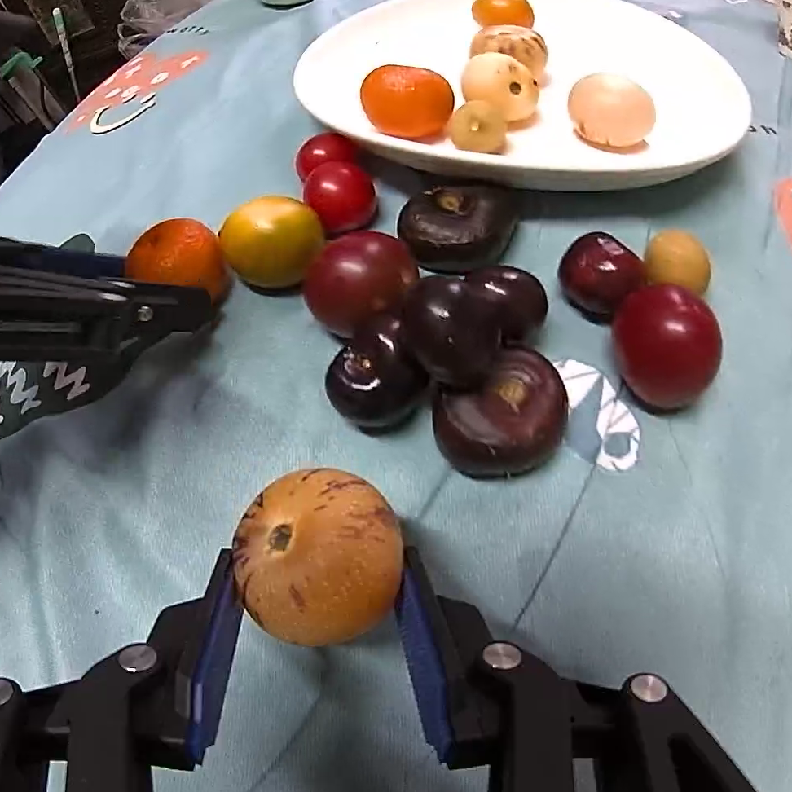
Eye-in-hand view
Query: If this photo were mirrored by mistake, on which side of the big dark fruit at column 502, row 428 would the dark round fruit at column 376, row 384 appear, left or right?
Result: right
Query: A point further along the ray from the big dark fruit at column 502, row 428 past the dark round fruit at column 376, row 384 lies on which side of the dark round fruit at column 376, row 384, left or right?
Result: left
